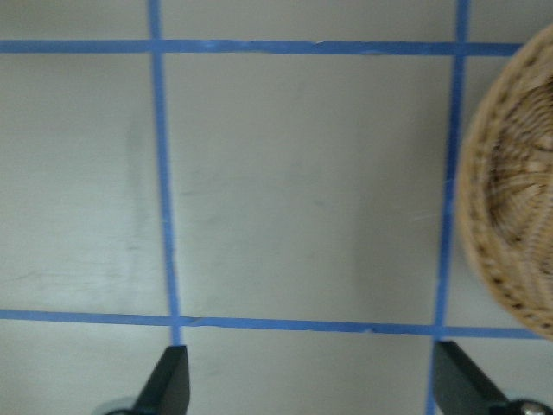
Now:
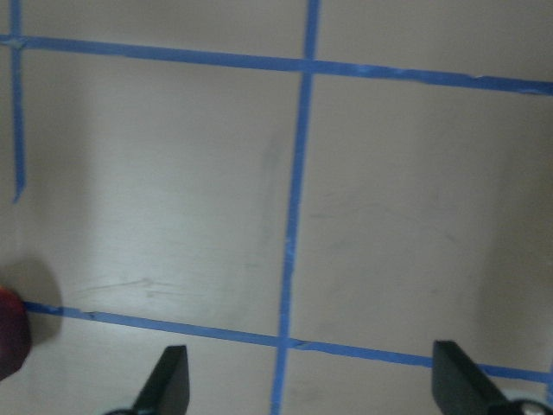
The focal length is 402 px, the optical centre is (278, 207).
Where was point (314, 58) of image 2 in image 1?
[161, 37]
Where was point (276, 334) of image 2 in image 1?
[168, 313]
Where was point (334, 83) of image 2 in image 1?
[184, 61]
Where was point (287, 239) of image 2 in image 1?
[163, 220]
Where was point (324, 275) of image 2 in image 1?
[204, 251]
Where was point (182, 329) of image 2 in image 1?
[77, 318]
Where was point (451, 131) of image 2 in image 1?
[302, 98]
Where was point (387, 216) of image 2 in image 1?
[255, 187]
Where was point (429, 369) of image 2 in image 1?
[321, 333]
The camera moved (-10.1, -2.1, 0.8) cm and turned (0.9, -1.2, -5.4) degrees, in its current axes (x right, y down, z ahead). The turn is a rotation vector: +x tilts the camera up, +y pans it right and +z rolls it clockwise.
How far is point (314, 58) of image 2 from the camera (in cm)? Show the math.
In image 1: (161, 37)
Lens distortion: small
Without the rotation = (161, 37) rotated by (-0.9, 1.2, 5.4) degrees = (187, 36)
Disparity in x = 187 - 314 = -127 px
Pixels from centre = 187 - 278 = -91 px
Depth = (focal length × move right - pixels from centre × move ahead) / disparity = (402 × (-10.1) - (-91) × 0.8) / (-127) = (-4060.2 - (-72.8)) / (-127) = -3987.4 / (-127) = 31.4 cm
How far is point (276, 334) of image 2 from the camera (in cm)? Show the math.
In image 1: (168, 313)
Lens distortion: small
Without the rotation = (168, 313) rotated by (-0.9, 1.2, 5.4) degrees = (167, 309)
Disparity in x = 167 - 276 = -109 px
Pixels from centre = 167 - 278 = -111 px
Depth = (focal length × move right - pixels from centre × move ahead) / disparity = (402 × (-10.1) - (-111) × 0.8) / (-109) = (-4060.2 - (-88.8)) / (-109) = -3971.4 / (-109) = 36.4 cm
